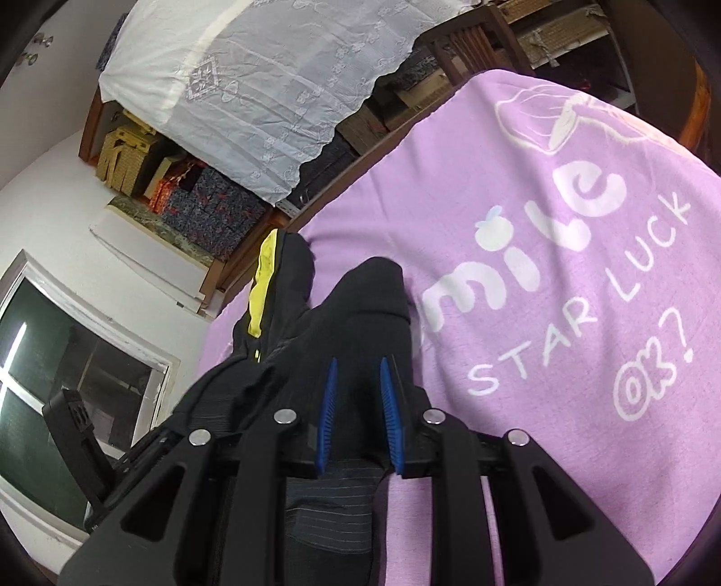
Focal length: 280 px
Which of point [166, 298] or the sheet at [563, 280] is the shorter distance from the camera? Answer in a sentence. In the comparison between point [166, 298] and the sheet at [563, 280], the closer to the camera is the sheet at [563, 280].
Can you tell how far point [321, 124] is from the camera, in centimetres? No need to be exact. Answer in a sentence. Seen from the camera, point [321, 124] lies at a depth of 86 cm.
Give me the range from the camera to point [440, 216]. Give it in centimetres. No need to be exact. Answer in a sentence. Seen from the camera, point [440, 216] lies at a depth of 24 cm.
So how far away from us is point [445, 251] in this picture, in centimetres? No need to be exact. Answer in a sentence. The range from the camera to point [445, 251] is 21 cm.
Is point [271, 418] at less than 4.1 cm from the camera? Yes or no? no
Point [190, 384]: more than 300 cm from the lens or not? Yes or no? no
